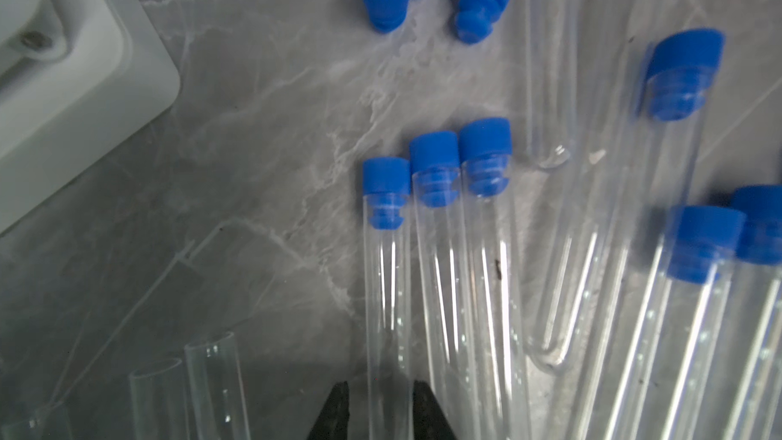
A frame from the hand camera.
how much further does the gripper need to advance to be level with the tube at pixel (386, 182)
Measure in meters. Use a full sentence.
Counting only the direction the gripper points, the tube at pixel (386, 182) is ahead of the jaw tips by 0.026 meters.
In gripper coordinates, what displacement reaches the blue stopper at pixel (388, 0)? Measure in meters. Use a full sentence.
Move 0.001 meters to the right, 0.108 meters up and 0.048 meters forward.
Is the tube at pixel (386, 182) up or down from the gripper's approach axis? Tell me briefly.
You'd move up.
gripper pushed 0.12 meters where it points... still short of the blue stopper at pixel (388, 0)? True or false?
false
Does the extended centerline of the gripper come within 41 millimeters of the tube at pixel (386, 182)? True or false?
false
